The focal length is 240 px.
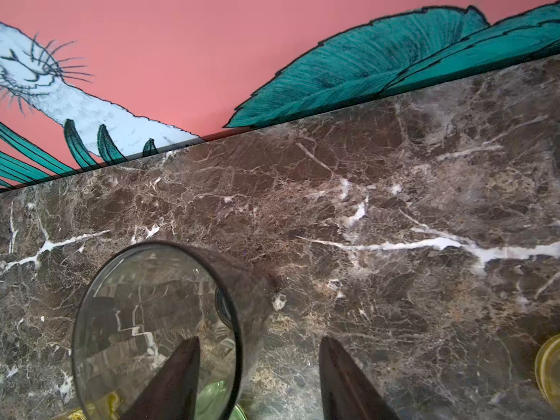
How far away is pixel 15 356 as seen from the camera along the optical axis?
0.260 metres

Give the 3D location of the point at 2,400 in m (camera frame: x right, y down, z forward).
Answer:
(-0.345, 0.222, 0.253)

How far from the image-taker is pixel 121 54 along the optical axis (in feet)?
0.564

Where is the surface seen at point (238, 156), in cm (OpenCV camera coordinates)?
(-4.6, -5.4, 25.5)

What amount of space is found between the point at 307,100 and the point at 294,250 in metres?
0.145

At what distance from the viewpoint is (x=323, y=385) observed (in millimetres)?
85

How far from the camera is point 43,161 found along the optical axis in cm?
27.8

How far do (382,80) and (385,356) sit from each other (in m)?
0.234

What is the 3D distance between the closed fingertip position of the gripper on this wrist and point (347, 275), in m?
0.142

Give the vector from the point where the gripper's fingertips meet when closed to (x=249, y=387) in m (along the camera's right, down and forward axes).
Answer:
(-0.019, 0.102, 0.120)

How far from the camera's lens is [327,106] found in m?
0.257

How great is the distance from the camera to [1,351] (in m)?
0.265

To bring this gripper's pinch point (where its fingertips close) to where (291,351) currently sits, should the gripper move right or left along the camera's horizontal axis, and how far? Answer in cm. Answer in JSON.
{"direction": "right", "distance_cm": 1.9}

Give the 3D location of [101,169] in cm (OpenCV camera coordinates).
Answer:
(-23.0, -4.9, 28.4)

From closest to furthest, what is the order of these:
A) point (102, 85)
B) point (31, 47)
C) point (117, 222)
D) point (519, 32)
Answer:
point (31, 47) < point (102, 85) < point (519, 32) < point (117, 222)

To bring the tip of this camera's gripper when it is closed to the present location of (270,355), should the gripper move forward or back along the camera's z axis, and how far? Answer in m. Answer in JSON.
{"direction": "forward", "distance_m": 0.122}

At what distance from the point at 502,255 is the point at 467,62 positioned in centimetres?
16.0

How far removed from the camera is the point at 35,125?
0.221 meters

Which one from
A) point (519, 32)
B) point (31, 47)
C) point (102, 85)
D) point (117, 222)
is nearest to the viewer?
point (31, 47)

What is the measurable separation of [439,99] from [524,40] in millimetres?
72

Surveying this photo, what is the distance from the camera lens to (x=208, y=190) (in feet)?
0.833

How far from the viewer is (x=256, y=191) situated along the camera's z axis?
9.63 inches

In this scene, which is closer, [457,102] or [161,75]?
[161,75]

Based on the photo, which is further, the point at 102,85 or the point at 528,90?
the point at 528,90

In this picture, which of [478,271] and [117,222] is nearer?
[478,271]

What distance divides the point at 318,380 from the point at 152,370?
0.459 feet

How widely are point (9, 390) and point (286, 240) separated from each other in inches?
15.26
